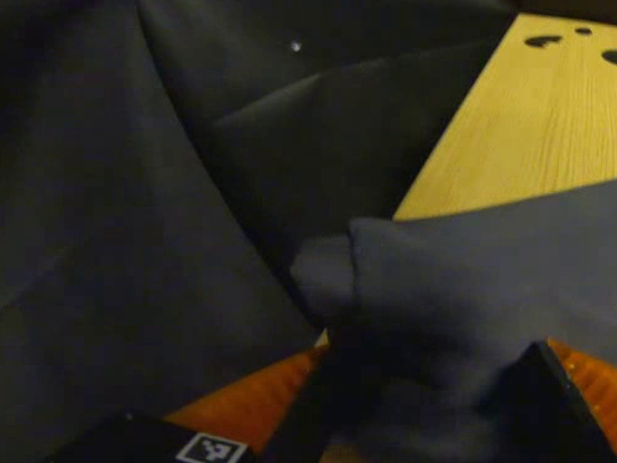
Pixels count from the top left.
**For my depth test, please say which of the surface at (369, 89) and the surface at (497, 347) is the farther object.**
Of the surface at (369, 89) and the surface at (497, 347), the more distant from the viewpoint is the surface at (369, 89).

**For my depth test, please say which of the surface at (534, 141) and the surface at (183, 246) is the farther object.**
Of the surface at (534, 141) and the surface at (183, 246), the more distant from the viewpoint is the surface at (183, 246).

**For my depth test, please say which of the surface at (220, 289) and the surface at (584, 66) is the farther object.**
Of the surface at (220, 289) and the surface at (584, 66), the more distant from the viewpoint is the surface at (220, 289).

**If you stretched a string from the surface at (231, 336) straight to the surface at (534, 141), how long would it be? A rough figure will do.**
Taking depth into account, the surface at (231, 336) and the surface at (534, 141) are 47 cm apart.

**Has the surface at (231, 336) got more than 86 cm of space between it and the camera? Reply YES or NO.**
NO.

**How far does the surface at (220, 289) sit from the surface at (369, 89)? A rough figure will do.**
Going straight from the surface at (369, 89) to the surface at (220, 289) covers 35 cm.

**How far off is the surface at (183, 246) from the surface at (584, 66)? A rough figure will do.**
Taking depth into account, the surface at (584, 66) and the surface at (183, 246) are 49 cm apart.

